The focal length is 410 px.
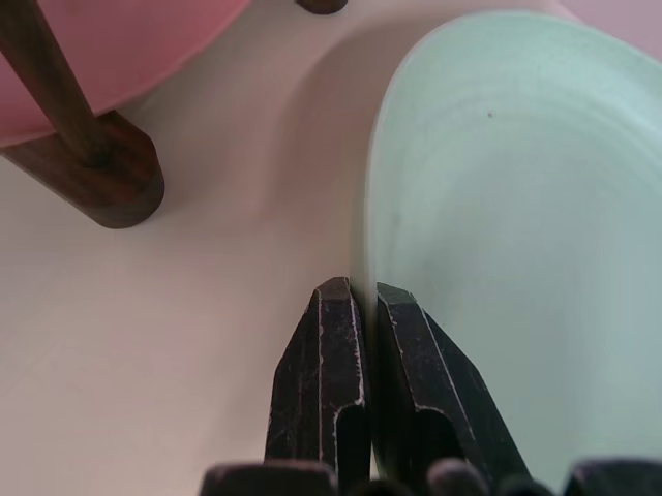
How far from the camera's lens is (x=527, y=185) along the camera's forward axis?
141 mm

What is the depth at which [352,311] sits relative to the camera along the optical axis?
0.248 ft

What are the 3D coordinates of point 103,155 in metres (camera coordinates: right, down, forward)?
(-0.051, -0.022, 0.094)

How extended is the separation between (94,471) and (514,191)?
5.67 inches

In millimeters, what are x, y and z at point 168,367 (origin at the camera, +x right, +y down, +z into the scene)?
(-40, 30, 104)

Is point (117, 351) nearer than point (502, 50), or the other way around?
point (117, 351)

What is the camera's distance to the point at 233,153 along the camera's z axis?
120 millimetres

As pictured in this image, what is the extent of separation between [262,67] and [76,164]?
0.063m

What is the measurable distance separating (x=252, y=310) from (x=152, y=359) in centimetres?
2.8

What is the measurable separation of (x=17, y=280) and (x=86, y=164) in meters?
0.035

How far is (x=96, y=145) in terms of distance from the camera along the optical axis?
3.52 inches

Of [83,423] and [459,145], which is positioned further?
[459,145]

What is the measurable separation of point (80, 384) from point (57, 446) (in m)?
0.014

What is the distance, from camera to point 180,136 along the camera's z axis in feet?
0.379

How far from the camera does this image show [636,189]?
0.528ft

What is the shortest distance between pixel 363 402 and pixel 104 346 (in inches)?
2.95

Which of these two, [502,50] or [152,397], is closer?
[152,397]

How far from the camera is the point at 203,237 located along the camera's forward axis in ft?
0.368

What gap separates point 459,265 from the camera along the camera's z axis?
119 mm

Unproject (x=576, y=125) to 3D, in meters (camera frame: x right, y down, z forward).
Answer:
(0.098, -0.048, 0.158)

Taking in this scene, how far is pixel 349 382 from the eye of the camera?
0.062 metres
